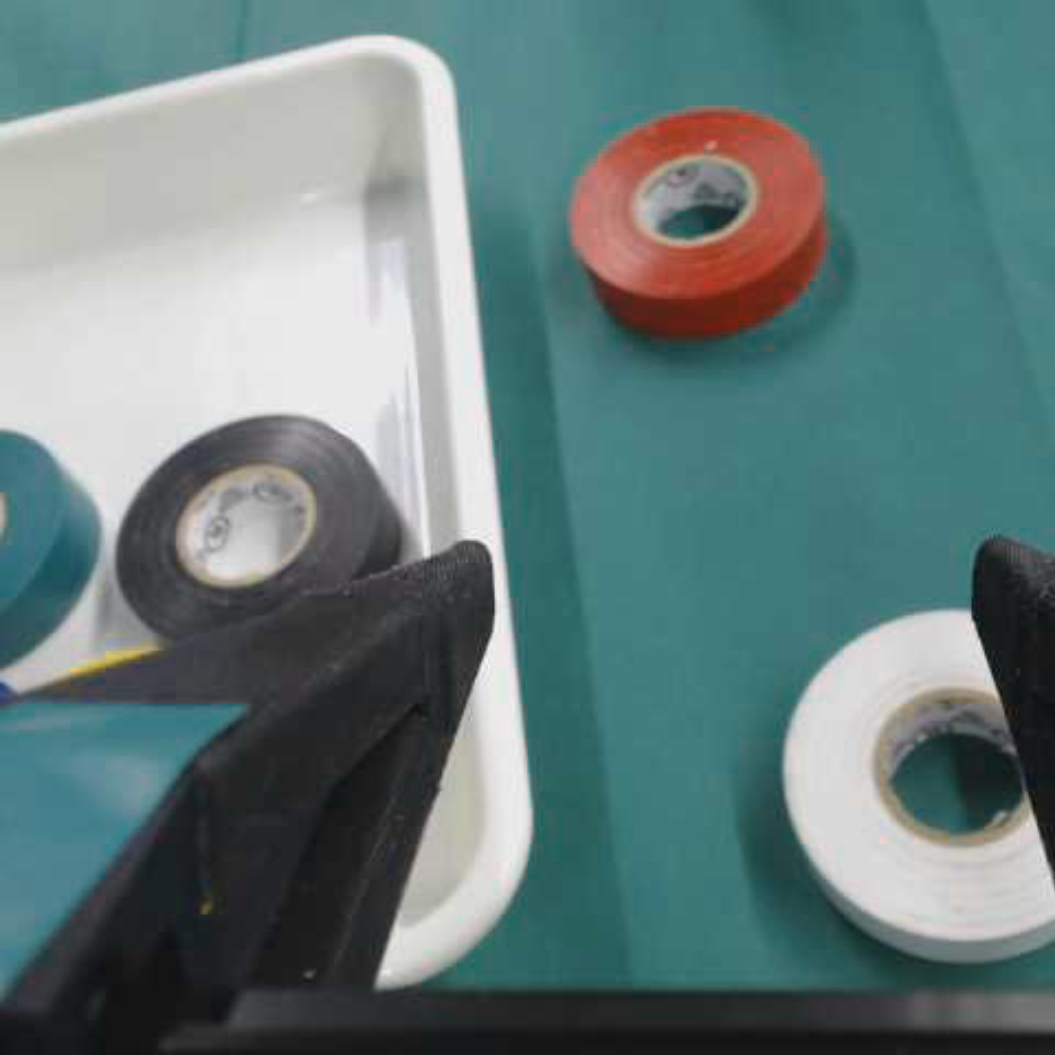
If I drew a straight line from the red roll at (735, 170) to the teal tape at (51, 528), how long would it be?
roughly 215 mm
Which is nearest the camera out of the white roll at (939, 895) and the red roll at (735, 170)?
the white roll
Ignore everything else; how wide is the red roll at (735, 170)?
roughly 73 mm
